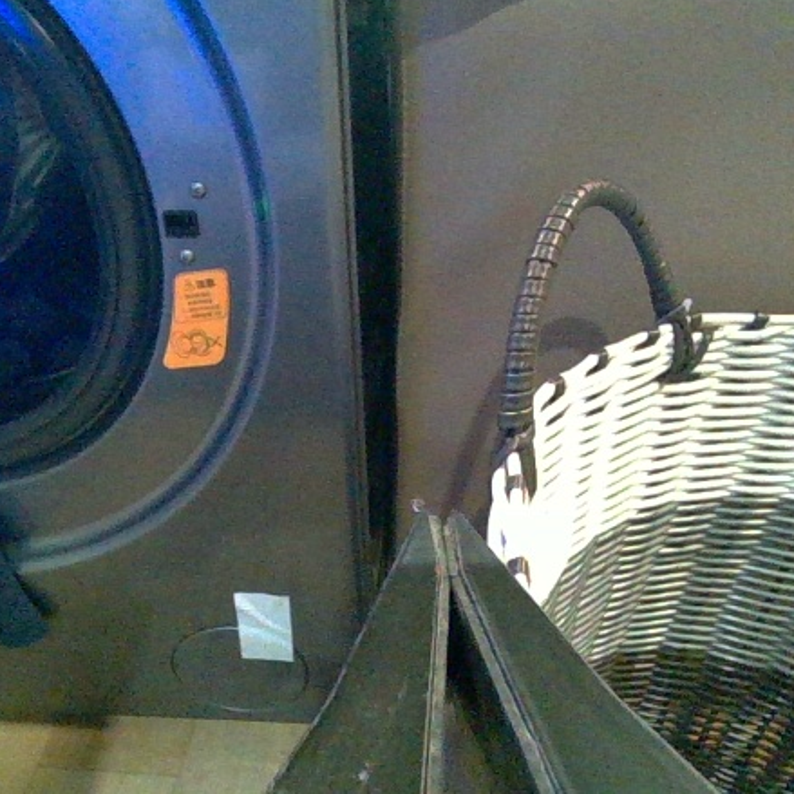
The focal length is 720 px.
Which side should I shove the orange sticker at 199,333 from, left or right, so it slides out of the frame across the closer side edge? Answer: Right
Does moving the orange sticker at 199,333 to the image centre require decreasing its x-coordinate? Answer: No
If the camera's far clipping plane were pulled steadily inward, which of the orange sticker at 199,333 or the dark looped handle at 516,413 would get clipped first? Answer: The orange sticker
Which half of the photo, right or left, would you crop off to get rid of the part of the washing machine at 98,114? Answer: Left
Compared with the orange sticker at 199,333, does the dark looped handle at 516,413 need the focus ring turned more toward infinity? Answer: No
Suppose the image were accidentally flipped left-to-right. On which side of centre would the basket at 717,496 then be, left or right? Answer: Left
